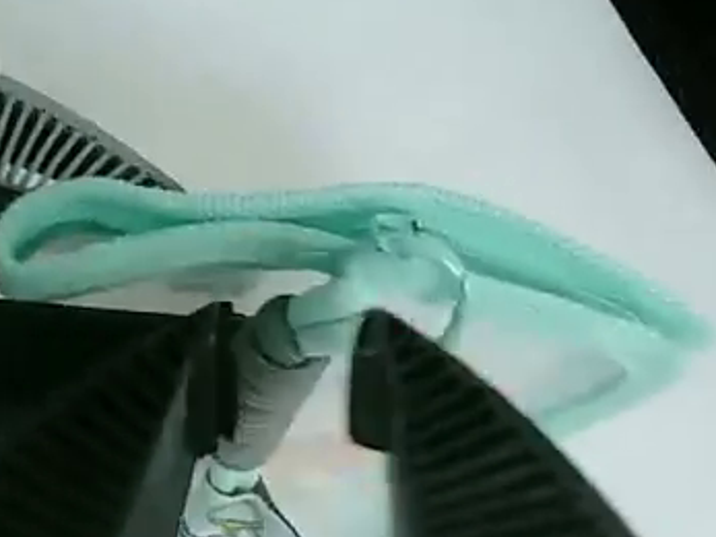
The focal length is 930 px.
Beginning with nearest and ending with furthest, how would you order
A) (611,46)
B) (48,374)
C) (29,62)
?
(48,374)
(29,62)
(611,46)

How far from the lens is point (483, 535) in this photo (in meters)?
0.09

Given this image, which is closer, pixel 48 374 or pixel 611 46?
pixel 48 374

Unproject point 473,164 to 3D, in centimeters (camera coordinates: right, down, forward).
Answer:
(5.3, -4.8, 43.1)

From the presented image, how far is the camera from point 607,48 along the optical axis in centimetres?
48.6

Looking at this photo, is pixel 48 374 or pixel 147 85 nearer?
pixel 48 374

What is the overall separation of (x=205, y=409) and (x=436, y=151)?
313mm

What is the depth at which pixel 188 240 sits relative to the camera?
0.14 meters

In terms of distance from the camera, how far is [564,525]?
9.4 cm

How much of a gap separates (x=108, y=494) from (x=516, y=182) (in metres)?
0.36

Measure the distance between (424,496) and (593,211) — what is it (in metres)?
0.37

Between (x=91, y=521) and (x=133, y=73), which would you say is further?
(x=133, y=73)

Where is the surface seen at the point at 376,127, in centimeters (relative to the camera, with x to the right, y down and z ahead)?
(0.8, -6.3, 41.4)

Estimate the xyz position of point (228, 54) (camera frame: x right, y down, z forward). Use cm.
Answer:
(-5.6, -9.2, 39.1)

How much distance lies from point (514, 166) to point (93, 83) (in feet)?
0.65

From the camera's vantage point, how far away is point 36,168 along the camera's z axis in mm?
150

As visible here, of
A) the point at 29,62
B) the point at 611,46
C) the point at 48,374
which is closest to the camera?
the point at 48,374

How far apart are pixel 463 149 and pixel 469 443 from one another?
335 millimetres

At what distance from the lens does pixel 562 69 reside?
1.541 feet

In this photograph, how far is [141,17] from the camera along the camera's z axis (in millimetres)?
378

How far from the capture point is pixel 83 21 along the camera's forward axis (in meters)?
0.37

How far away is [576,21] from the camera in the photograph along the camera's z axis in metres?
0.48

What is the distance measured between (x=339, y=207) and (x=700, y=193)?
0.39 meters
